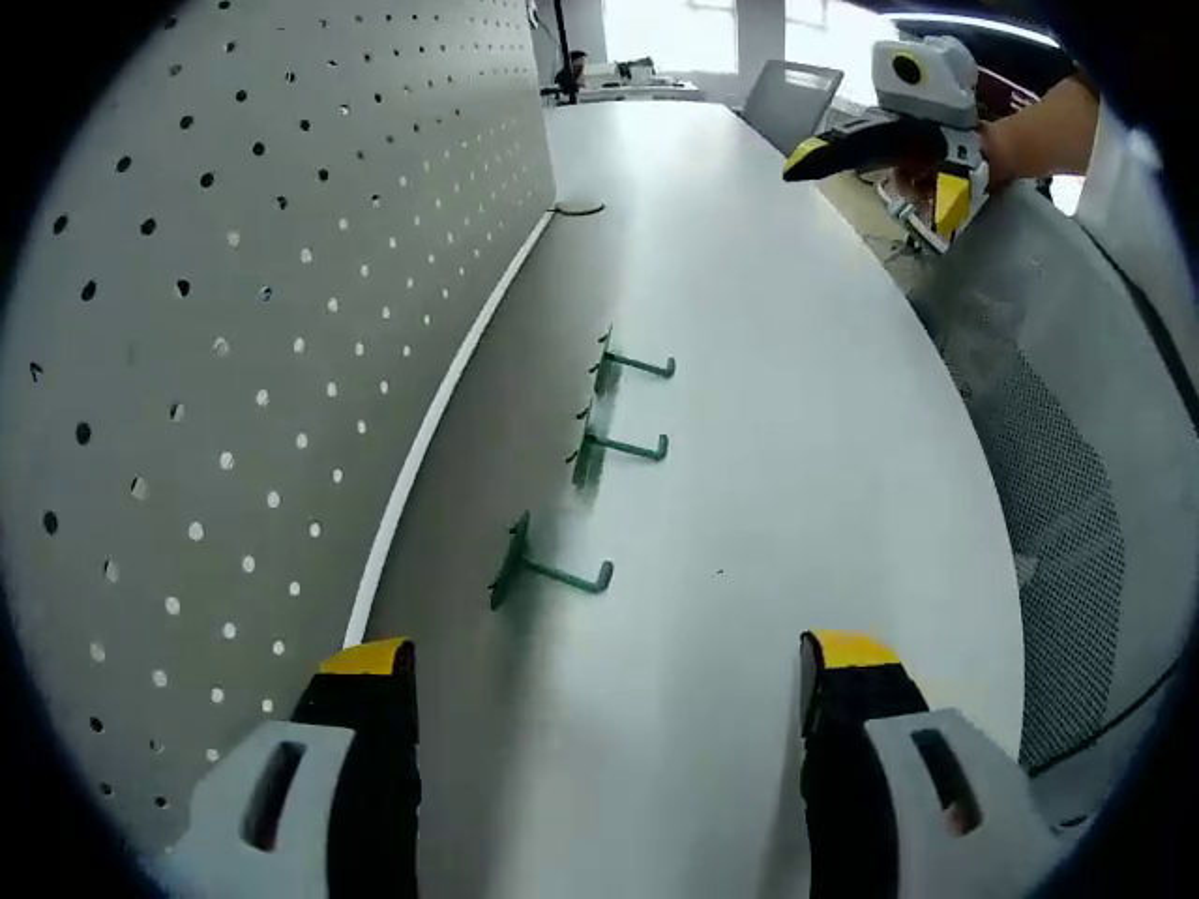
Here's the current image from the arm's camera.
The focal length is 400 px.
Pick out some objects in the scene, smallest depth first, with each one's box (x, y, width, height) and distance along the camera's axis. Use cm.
- green pegboard hook: [489, 511, 125, 100]; 16.5 cm
- green pegboard hook: [566, 405, 103, 78]; 19.8 cm
- green pegboard hook: [588, 326, 88, 69]; 22.6 cm

